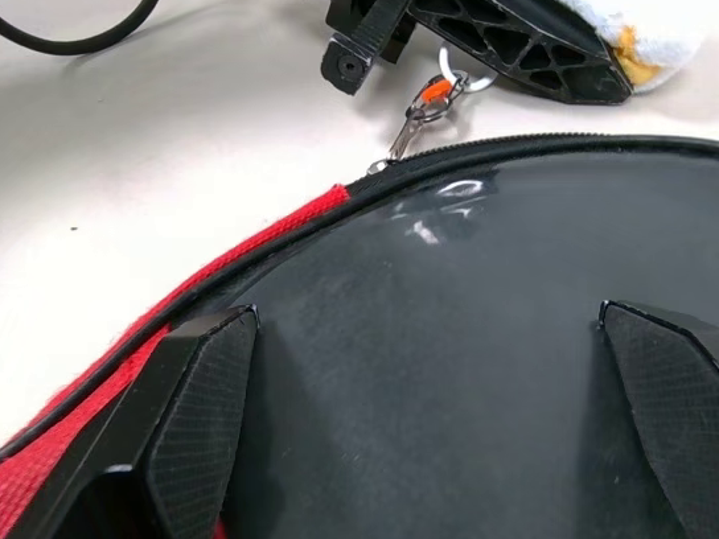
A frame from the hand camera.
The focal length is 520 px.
Q: Where along the depth axis is the surface at <233, 511>, counting from the camera? No need to be exact.
A: 8 cm
Q: Tell me if the surface at <290, 493> is nearer to the camera than 4.4 cm. Reply YES or NO.
A: NO
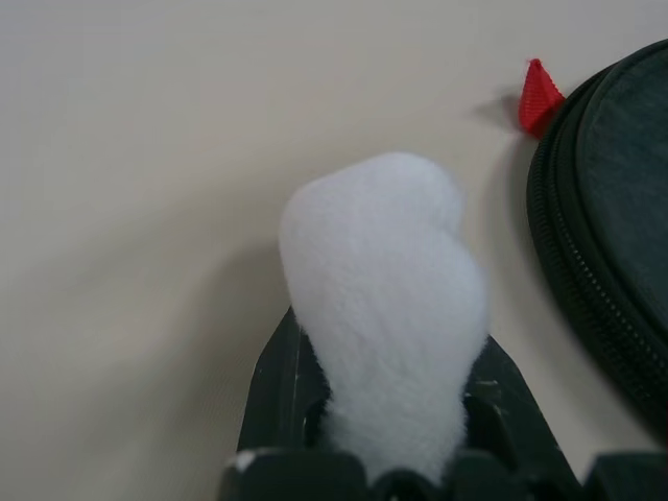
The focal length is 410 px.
Q: Where along the depth axis is the surface at <523, 301>, counting from the camera? No need to be exact.
A: 12 cm
Q: Tell me if the surface at <511, 92> is nearer to the camera than 9 cm. Reply YES or NO.
A: NO
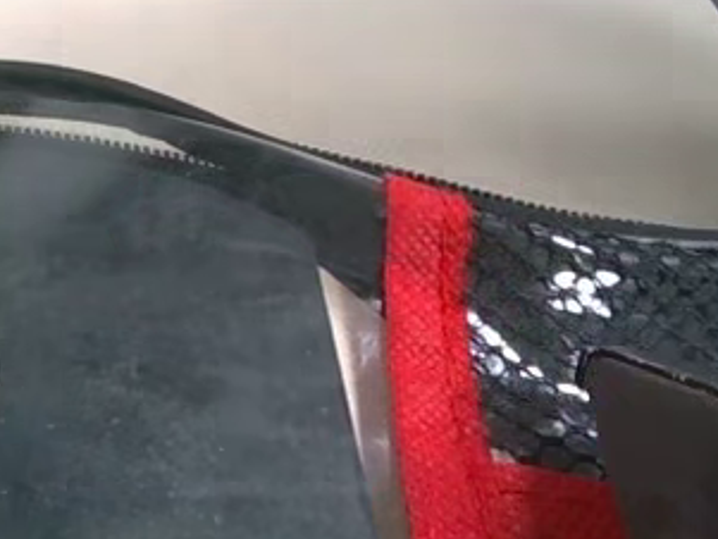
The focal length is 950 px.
Q: Where along the depth axis is the surface at <325, 432>, counting from the camera? No need to be exact.
A: 12 cm
Q: Tell me if the surface at <485, 356> is nearer to the camera than 20 cm. Reply YES or NO.
A: YES
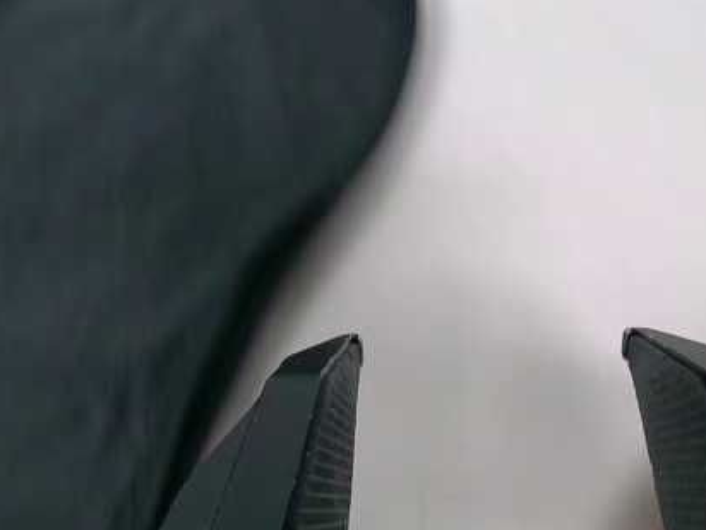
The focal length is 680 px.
Q: Where along the depth axis is the surface at <703, 496>, counting from the camera? No need to be exact.
A: 7 cm
Q: Tell me if the surface at <362, 95> is nearer to the camera than 9 cm. Reply YES or NO.
A: NO
